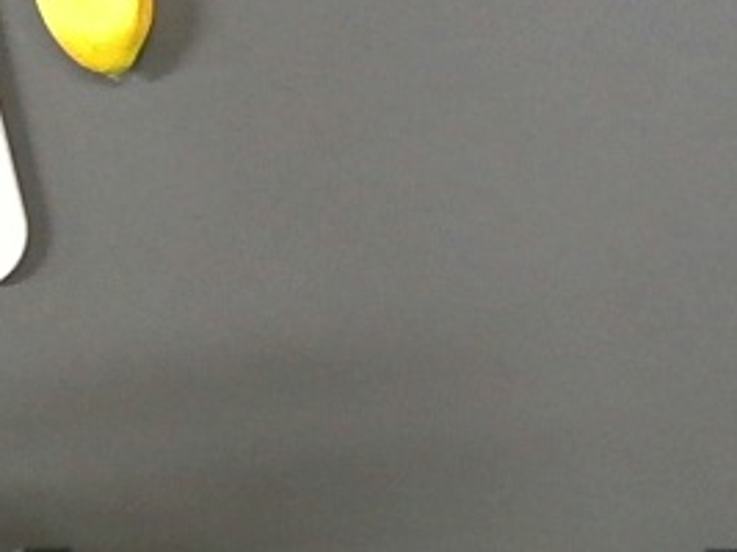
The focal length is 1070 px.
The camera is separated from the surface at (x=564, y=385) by 61.0 cm.
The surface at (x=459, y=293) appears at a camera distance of 60.2 cm.
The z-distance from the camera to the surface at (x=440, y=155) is 58.4 cm.
